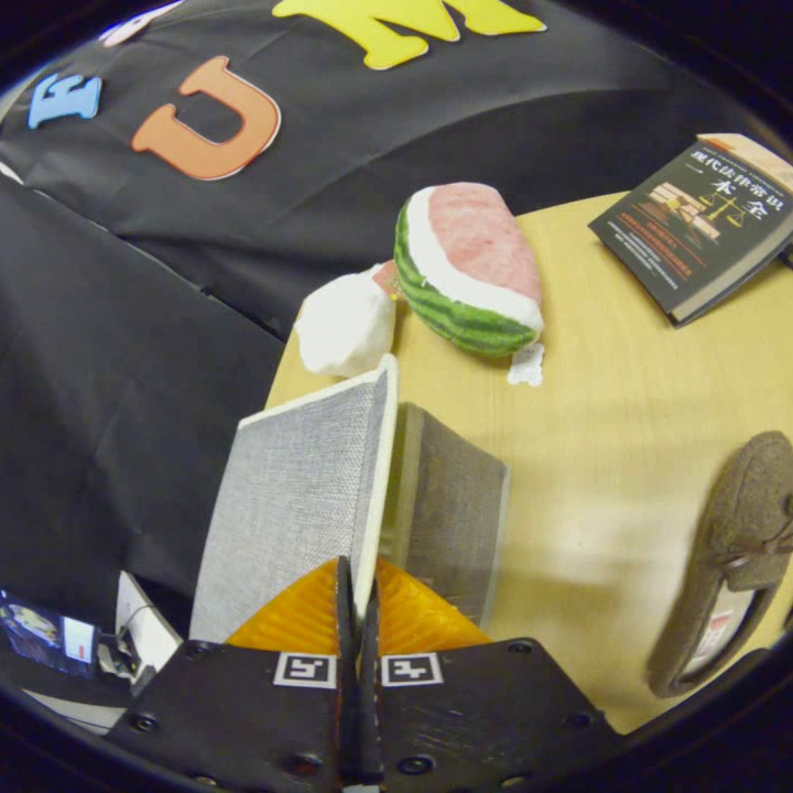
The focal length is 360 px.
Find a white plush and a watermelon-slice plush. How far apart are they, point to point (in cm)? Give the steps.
White plush: at (346, 325), depth ≈ 42.8 cm
Watermelon-slice plush: at (474, 270), depth ≈ 29.5 cm
Difference across the image ≈ 12.7 cm
Depth difference = 42.8 - 29.5 = 13.3 cm
Straight-line distance = √(difference across the image² + depth difference²) = √(12.7² + 13.3²) = 18.4 cm
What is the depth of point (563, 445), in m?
0.28
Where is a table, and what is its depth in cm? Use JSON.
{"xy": [620, 417], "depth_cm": 25.2}
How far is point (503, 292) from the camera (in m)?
0.28
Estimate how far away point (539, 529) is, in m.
0.26
